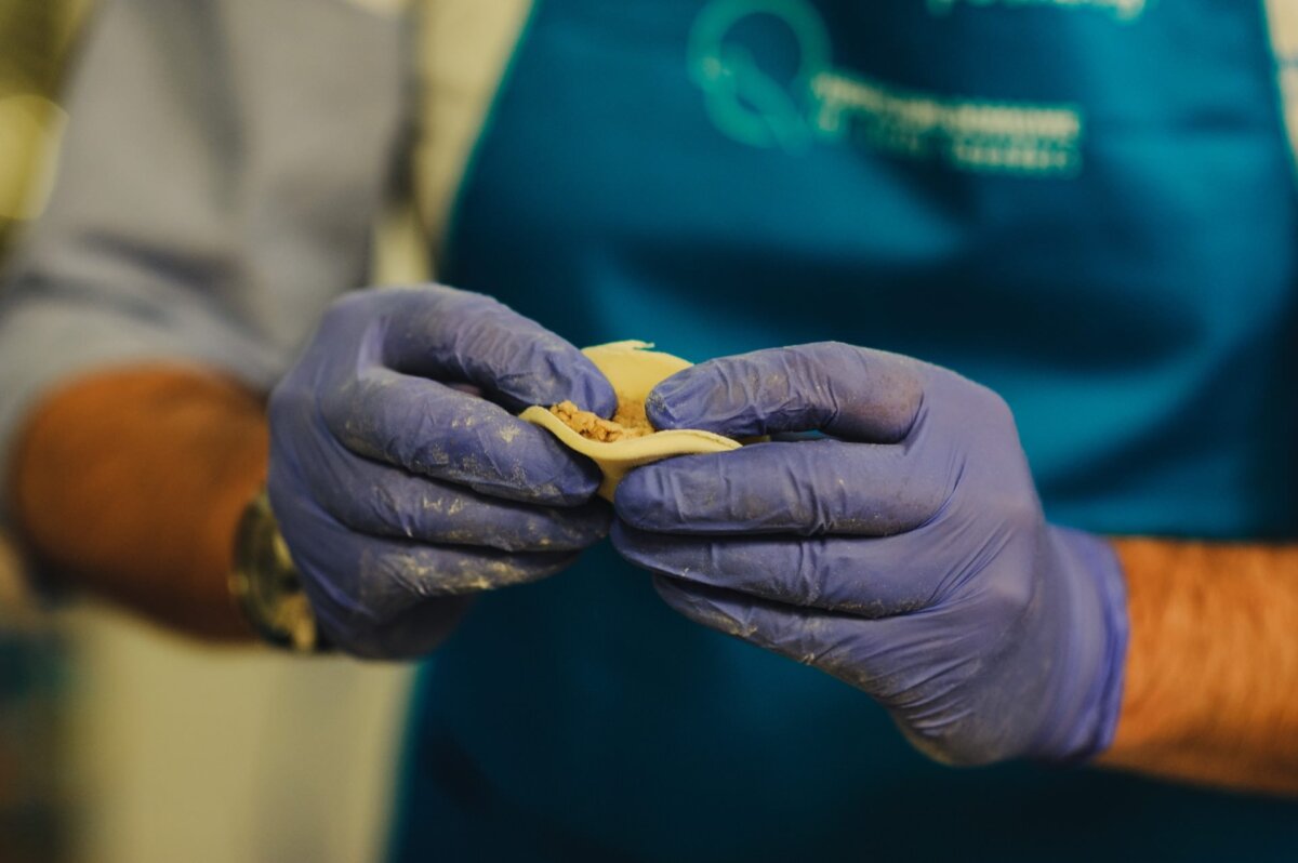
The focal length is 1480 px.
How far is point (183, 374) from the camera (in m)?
0.61
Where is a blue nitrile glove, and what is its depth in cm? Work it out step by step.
Pixel: (885, 546)
Endpoints: (651, 398), (1118, 699)
Size in pixels = √((1118 - 651)² + (699 - 398)²) = 556 px
Real size ≈ 15.8 cm
Depth = focal length × real size / size in pixels = 1480 × 15.8 / 556 = 42.1 cm
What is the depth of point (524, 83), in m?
0.56
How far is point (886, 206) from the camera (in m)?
0.52
